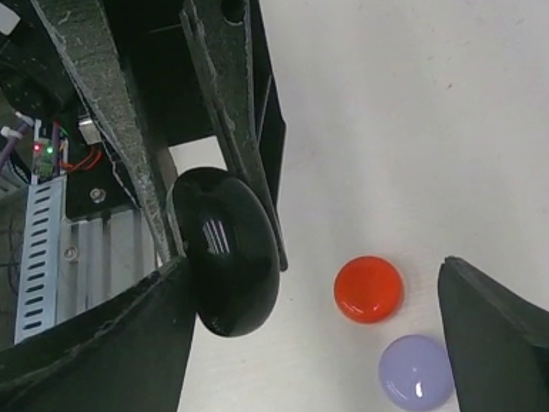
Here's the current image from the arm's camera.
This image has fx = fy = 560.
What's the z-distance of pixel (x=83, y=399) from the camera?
Pixel (x=83, y=399) sits about 0.081 metres away.
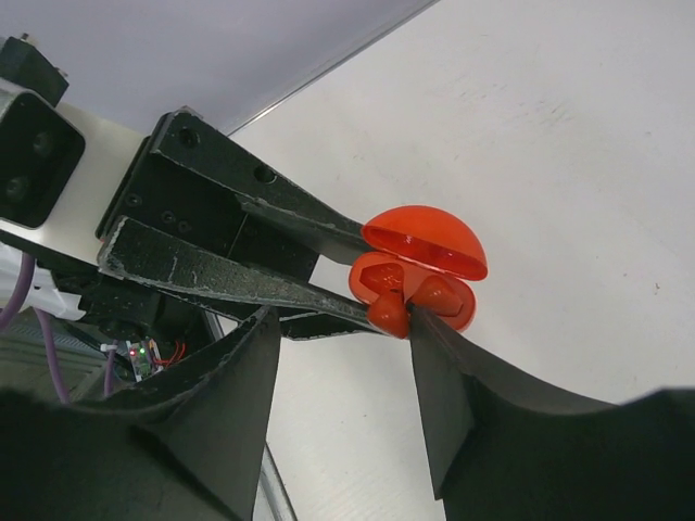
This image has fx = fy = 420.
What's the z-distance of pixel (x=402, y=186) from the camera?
Pixel (x=402, y=186) sits about 0.513 metres away.
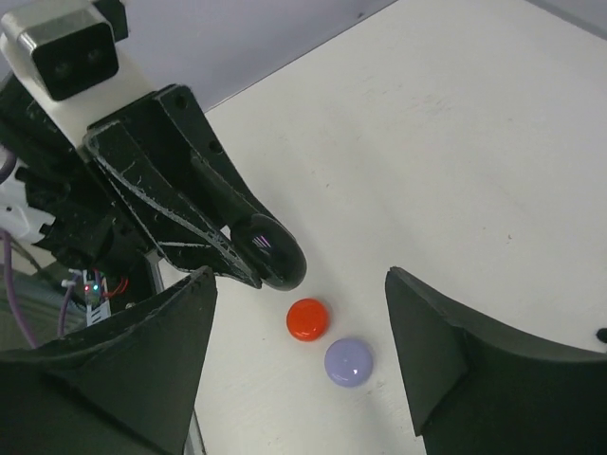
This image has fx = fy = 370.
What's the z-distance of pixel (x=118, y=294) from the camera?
Pixel (x=118, y=294) sits about 0.532 metres away.
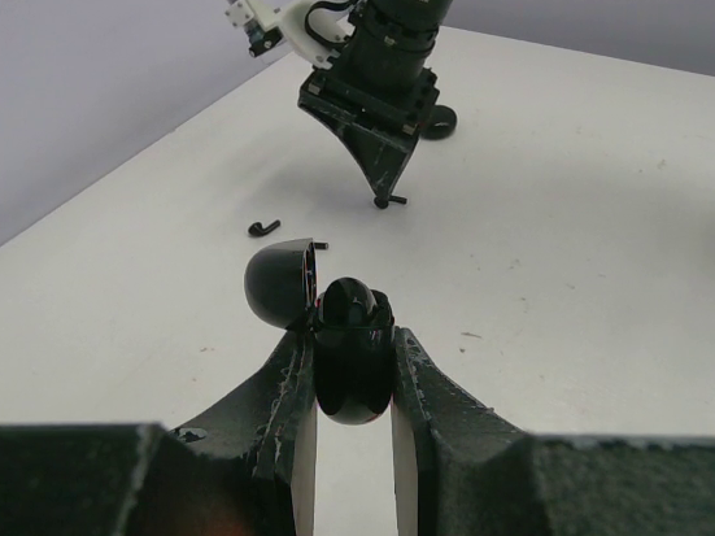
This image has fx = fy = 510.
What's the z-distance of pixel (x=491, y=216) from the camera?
Pixel (x=491, y=216) sits about 0.486 metres away.
